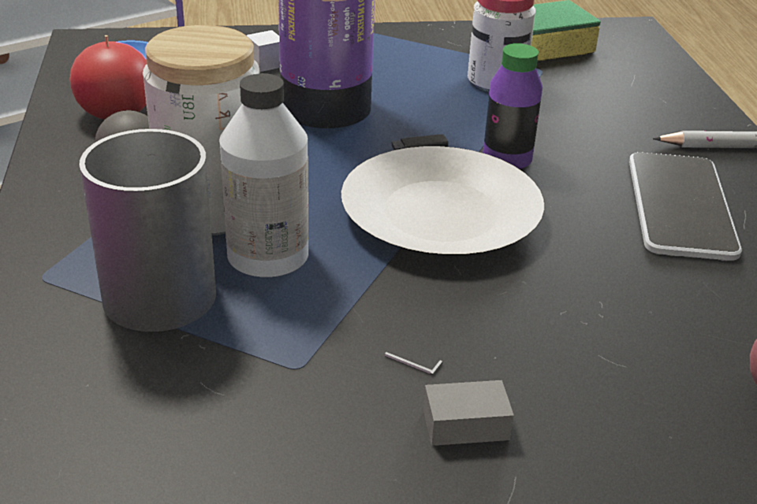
Question: Would you say the mug at (150, 227) is behind the phone at (683, 207), depth-wise, from the camera's view?
Answer: no

Question: Would you say the plug at (420, 142) is behind the point at (65, 439), depth-wise, from the camera's view?
Answer: yes

Question: Would you say the bottle at (265, 182) is behind the point at (501, 204), depth-wise, from the camera's view?
Answer: no

Question: Would you say the point at (277, 101) is behind the point at (726, 146), depth-wise, from the camera's view?
Answer: no

